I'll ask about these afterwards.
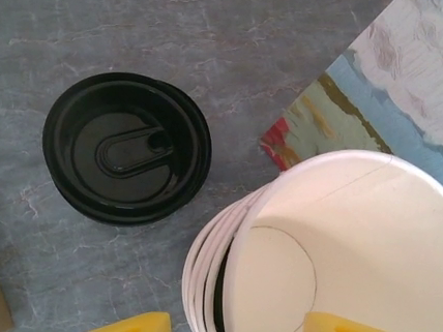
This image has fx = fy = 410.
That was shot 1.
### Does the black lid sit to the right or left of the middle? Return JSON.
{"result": "left"}

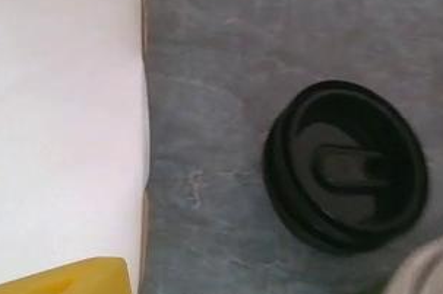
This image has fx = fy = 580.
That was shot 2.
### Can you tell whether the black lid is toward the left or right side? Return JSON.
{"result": "right"}

